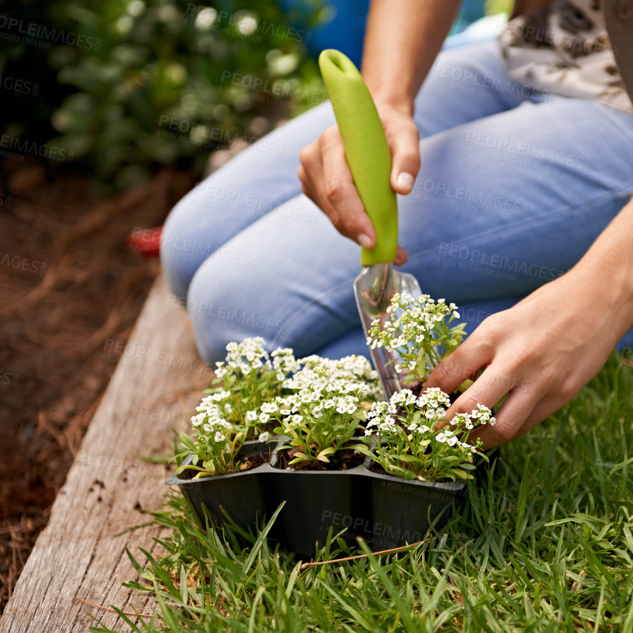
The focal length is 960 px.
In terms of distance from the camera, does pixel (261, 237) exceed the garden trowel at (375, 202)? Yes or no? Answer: yes
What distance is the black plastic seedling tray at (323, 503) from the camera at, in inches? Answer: 24.7 in
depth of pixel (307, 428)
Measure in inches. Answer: 25.0 in
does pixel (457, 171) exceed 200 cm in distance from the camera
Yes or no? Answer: no
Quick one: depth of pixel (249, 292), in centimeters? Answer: 80.4 cm
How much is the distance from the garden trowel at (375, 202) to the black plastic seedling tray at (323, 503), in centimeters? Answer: 20.7 cm
